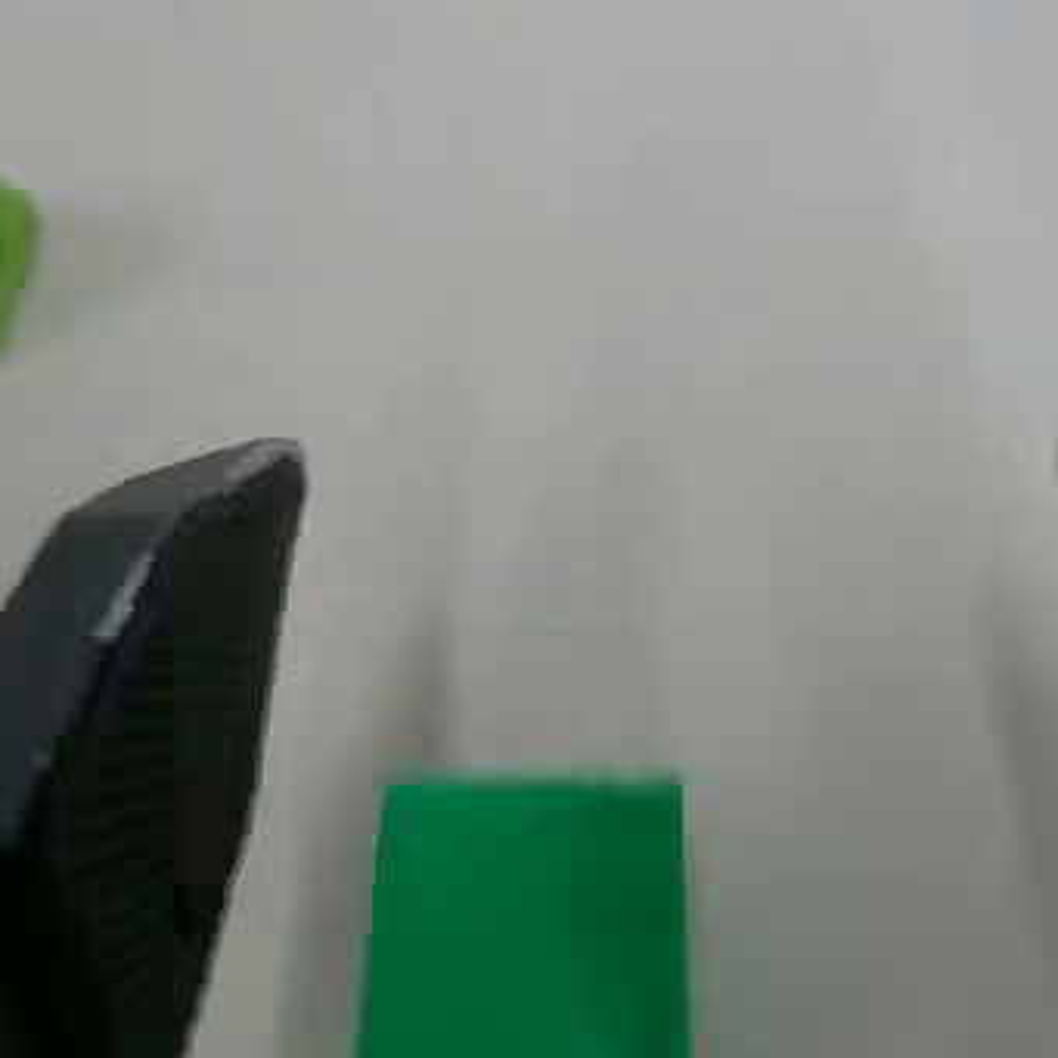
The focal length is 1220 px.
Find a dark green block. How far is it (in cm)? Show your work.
Location: (525, 941)
Endpoints: (364, 954), (687, 954)
Apparent size = 687 - 364 = 323 px
Real size: about 2.9 cm
Distance from the camera = focal length * real size / apparent size = 1220 * 2.9 / 323 = 11.0 cm
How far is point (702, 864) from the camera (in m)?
0.12
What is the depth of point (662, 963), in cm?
10.6
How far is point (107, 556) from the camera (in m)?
0.07
